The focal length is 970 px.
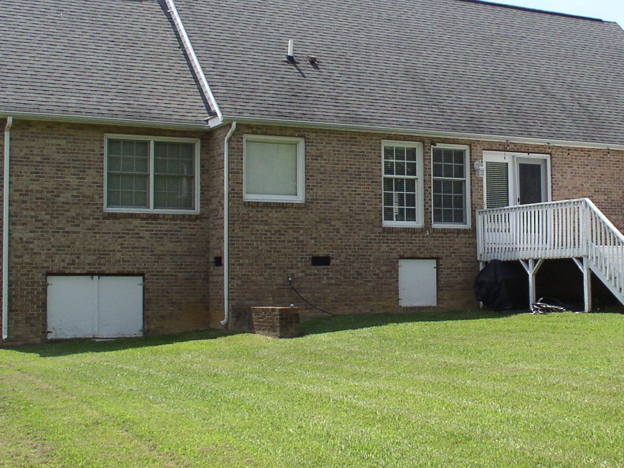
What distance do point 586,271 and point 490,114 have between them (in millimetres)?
4895

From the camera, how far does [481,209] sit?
1965 cm

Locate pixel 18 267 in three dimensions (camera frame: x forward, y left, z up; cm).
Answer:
(1734, 497, -55)

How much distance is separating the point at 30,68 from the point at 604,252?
10862 mm

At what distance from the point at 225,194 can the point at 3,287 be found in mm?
4001

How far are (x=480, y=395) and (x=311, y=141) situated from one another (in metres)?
10.2

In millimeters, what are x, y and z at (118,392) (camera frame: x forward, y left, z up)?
(10402, 1970, -1619)

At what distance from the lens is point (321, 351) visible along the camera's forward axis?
13302 millimetres

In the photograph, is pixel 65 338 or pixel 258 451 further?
pixel 65 338

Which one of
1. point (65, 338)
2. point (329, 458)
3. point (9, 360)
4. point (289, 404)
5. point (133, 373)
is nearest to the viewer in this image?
point (329, 458)

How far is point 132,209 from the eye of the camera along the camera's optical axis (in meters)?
18.2

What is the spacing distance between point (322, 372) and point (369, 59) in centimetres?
1088

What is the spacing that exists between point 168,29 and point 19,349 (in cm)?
756

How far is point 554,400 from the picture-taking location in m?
8.24

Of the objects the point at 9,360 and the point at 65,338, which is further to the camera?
the point at 65,338

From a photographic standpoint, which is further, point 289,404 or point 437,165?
point 437,165

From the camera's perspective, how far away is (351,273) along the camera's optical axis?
61.0ft

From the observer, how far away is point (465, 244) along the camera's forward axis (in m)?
19.7

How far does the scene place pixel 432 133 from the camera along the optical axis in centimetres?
1906

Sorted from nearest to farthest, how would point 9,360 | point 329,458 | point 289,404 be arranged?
point 329,458 → point 289,404 → point 9,360

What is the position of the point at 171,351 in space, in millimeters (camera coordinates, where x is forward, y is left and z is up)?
(14643, 2035, -1711)

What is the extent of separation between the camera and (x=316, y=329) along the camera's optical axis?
15.9m

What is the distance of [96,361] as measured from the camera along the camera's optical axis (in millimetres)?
13937
